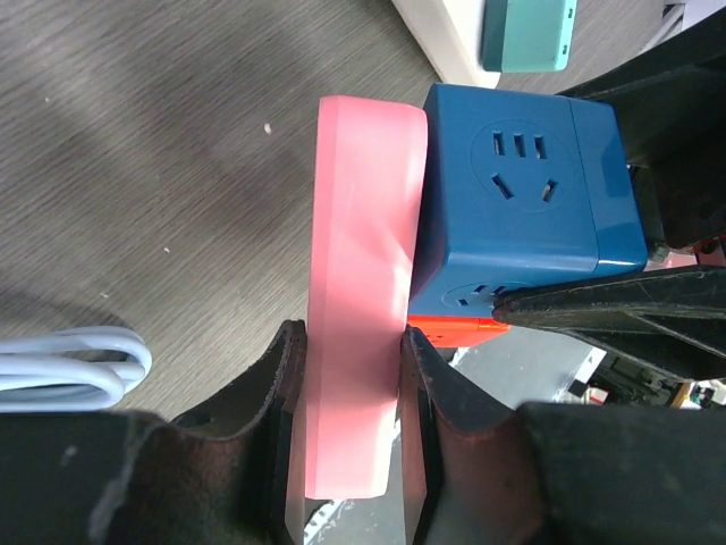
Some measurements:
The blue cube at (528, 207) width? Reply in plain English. About 6 cm, judging by the image.
